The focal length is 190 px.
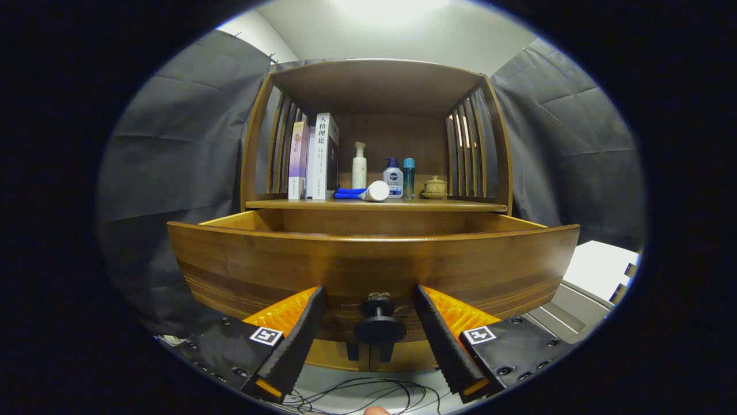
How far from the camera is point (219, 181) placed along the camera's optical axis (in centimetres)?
66.8

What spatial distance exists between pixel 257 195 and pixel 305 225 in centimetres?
13.8

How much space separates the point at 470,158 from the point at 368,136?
1.214ft

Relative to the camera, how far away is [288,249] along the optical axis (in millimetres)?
138

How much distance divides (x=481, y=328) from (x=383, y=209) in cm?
26.7

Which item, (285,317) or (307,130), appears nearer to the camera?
(285,317)

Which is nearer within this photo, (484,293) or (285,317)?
(285,317)

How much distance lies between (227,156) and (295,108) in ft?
1.747

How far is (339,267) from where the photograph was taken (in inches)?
5.54

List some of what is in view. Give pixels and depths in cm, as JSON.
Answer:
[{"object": "counter", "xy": [461, 206], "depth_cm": 31.8}, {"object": "slim blue bottle", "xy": [409, 178], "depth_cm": 56.2}, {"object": "white pump bottle", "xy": [359, 166], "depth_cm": 54.7}, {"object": "blue cloth", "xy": [350, 191], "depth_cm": 49.6}, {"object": "white tube", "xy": [376, 190], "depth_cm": 32.5}, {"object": "small lidded teapot", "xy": [436, 186], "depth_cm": 56.4}]

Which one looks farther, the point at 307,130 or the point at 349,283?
the point at 307,130

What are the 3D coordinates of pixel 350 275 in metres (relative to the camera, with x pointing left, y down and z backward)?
(0.018, 0.054, -0.142)

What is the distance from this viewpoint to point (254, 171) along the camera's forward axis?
340 millimetres

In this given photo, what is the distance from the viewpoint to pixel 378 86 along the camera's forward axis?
42.4 centimetres

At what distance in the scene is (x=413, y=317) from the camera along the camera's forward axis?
148mm

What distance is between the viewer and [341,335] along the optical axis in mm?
150

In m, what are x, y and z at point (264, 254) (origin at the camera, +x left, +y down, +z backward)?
(0.093, 0.039, -0.139)

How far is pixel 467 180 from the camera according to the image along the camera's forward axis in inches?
19.89
